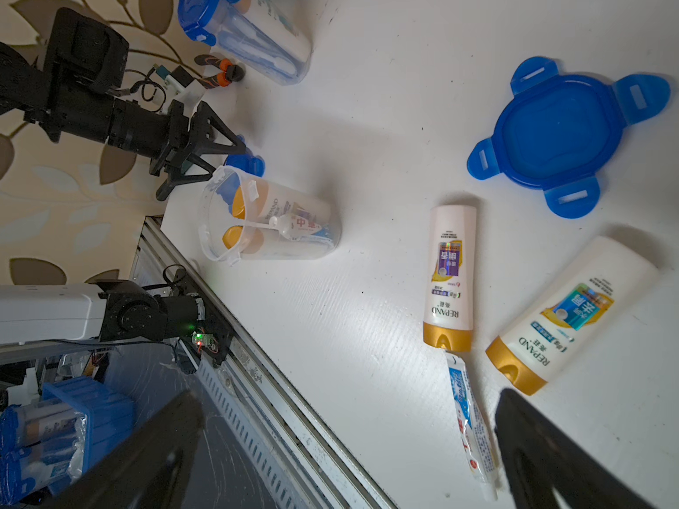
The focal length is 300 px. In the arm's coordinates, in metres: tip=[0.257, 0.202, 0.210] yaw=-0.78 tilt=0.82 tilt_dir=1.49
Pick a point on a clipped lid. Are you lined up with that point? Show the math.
Clipped lid: at (193, 23)
Going straight down, the gripper lands at: (470, 329)
Gap right in the picture ≈ -0.241 m
Gap up in the picture ≈ 0.289 m
Picture right, in the arm's axes = (cos(yaw), sin(yaw)) = (cos(-0.78), sin(-0.78)) = (0.711, -0.703)
Picture up, in the arm's axes = (-sin(yaw), cos(yaw)) = (0.703, 0.711)
Move = gap right × picture right + gap up × picture up = -0.241 × (0.711, -0.703) + 0.289 × (0.703, 0.711) = (0.032, 0.375) m
Target = tip + move = (0.257, 0.202) + (0.032, 0.375) = (0.289, 0.577) m
Length of the move = √(0.032² + 0.375²) = 0.376 m
Lined up (within 0.02 m)? 0.376 ≥ 0.02, so no
